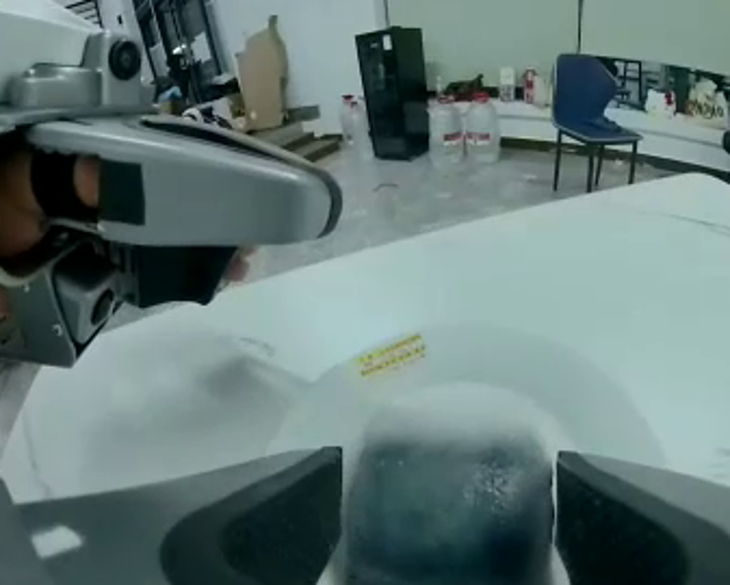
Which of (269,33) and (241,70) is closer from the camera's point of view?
(269,33)

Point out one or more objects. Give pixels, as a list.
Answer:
- clear round plate [631,408]
- yellow sticker [393,358]

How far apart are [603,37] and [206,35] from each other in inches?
227.51

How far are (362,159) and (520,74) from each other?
1.696m

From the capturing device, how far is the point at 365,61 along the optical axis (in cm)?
254.1

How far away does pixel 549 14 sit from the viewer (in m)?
1.878

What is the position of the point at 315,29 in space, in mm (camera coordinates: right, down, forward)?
(-699, -2890, 3153)

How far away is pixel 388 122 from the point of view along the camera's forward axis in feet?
9.172

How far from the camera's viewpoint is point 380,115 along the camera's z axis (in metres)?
2.809

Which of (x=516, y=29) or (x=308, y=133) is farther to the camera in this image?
(x=308, y=133)

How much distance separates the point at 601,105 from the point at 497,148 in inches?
39.20

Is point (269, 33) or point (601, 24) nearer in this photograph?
point (601, 24)

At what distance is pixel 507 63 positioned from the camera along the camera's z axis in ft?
7.711

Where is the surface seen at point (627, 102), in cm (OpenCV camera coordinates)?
(207.7, -163.5, 191.5)

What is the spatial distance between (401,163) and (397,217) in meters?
1.051

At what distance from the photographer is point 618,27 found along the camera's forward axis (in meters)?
1.600

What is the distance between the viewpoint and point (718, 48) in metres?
1.162

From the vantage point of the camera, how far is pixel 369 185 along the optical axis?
259.0cm
